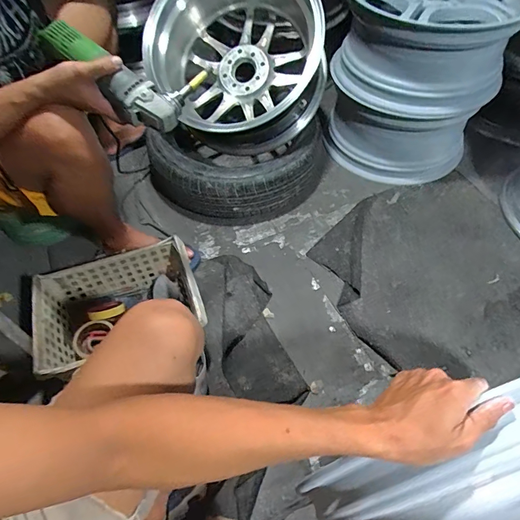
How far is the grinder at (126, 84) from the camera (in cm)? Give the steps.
Edge pixels: (37, 33), (197, 88)
Actual span ≈ 28.8 cm
Span in pixels = sqrt((197 - 37)^2 + (88 - 33)^2) = 169 px
Focal length ≈ 380 px
Distance from the camera = focal length * actual span / span in pixels = 380 * 28.8 / 169 = 64.8 cm
